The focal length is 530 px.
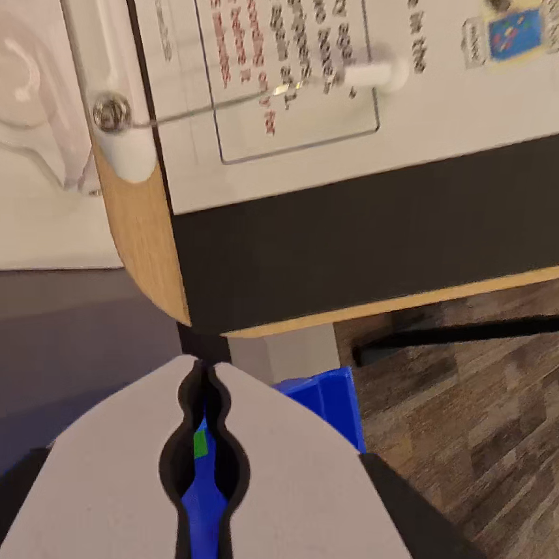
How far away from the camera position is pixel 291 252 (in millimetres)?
192

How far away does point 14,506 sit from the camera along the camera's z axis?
0.072 m

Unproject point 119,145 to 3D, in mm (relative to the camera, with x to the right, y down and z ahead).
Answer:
(-53, -41, 176)

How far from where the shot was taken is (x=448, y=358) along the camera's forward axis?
248.8 cm

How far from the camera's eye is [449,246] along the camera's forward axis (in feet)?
0.638

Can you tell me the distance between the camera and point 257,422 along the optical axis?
3.94 inches

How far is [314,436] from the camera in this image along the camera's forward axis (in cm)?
9.8

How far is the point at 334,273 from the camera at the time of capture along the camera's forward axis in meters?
0.192

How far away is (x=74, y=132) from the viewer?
35.1 cm

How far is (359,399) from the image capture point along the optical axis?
1.939 metres
